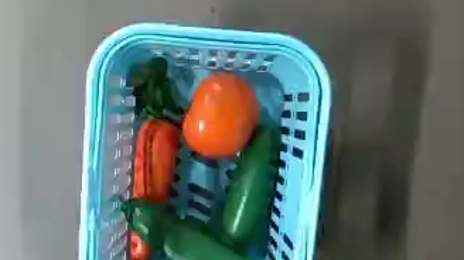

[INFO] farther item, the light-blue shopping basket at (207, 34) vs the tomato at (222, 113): tomato
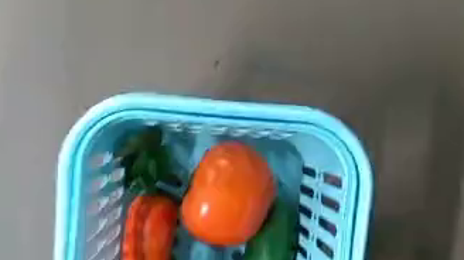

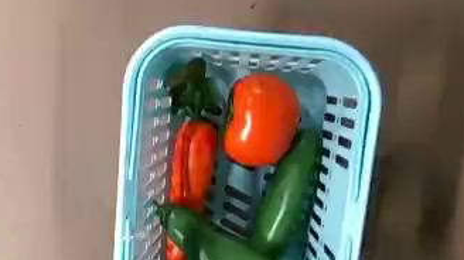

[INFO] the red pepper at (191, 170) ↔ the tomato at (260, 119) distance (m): 0.094
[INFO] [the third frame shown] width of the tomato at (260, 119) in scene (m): 0.067
